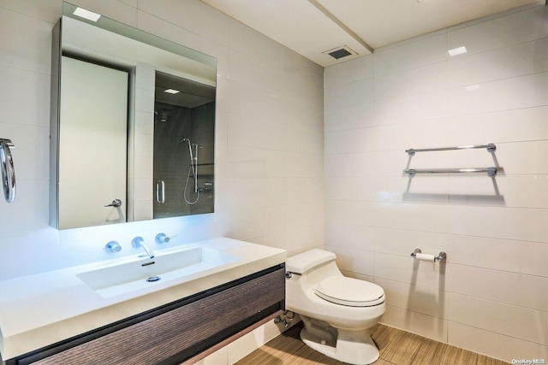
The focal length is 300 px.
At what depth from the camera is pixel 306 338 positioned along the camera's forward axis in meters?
2.20

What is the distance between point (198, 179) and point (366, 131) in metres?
1.54

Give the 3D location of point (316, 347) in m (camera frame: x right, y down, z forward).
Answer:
(0.30, 1.16, 2.10)

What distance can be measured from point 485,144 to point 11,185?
2520mm

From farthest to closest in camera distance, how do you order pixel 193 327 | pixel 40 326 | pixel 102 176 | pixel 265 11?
pixel 265 11 → pixel 102 176 → pixel 193 327 → pixel 40 326

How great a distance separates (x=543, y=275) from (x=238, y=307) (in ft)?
6.15

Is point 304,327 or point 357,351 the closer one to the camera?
point 357,351

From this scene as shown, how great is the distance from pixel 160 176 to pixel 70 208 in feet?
1.43

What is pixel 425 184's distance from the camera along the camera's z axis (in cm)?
225

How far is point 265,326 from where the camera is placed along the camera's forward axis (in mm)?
2168

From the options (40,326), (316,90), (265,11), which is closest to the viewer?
(40,326)

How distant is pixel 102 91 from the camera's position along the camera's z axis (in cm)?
135

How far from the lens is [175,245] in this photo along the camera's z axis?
1654mm

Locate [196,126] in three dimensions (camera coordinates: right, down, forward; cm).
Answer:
(-45, -33, 173)

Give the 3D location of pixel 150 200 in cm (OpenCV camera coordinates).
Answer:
(-63, 9, 152)

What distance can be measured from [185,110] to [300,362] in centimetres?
176

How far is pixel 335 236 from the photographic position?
2725 millimetres

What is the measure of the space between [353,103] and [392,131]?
444 millimetres

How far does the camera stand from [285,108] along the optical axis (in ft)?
7.78

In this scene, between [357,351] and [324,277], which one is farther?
[324,277]

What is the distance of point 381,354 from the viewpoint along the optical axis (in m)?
2.03

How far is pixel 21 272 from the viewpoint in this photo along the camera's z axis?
3.79ft

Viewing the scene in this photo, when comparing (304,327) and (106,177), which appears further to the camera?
(304,327)
